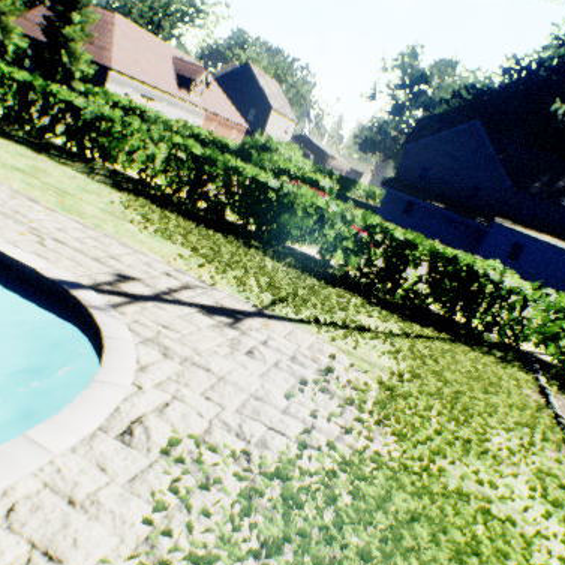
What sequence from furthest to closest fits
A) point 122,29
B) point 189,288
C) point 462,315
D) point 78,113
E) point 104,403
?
point 122,29
point 78,113
point 462,315
point 189,288
point 104,403

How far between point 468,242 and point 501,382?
129ft

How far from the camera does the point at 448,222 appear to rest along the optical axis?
150 feet

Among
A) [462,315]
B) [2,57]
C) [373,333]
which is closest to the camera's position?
[373,333]

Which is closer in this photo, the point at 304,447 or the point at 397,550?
the point at 397,550

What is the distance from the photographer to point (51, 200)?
987cm

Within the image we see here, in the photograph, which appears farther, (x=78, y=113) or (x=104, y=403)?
(x=78, y=113)

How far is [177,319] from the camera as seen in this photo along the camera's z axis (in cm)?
645

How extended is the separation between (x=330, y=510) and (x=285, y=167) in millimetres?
28237

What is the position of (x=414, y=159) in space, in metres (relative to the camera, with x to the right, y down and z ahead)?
(12.72, -11.65, 46.22)

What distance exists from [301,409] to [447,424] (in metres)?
2.31

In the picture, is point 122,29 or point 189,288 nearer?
point 189,288

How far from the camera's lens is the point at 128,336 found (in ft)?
17.8

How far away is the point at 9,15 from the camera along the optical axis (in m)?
37.3

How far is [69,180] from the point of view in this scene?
39.9 feet

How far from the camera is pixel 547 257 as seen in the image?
38.8 metres

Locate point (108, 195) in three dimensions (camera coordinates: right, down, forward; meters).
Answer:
(-4.27, -2.11, 12.15)

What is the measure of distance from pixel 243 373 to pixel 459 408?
3.40 metres

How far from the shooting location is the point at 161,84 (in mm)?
44026

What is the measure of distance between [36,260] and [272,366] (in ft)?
11.4

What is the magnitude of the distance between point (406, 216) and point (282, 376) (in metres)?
43.6

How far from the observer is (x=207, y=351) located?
587cm

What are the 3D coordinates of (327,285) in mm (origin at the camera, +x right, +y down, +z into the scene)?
(1096, 99, 11449)
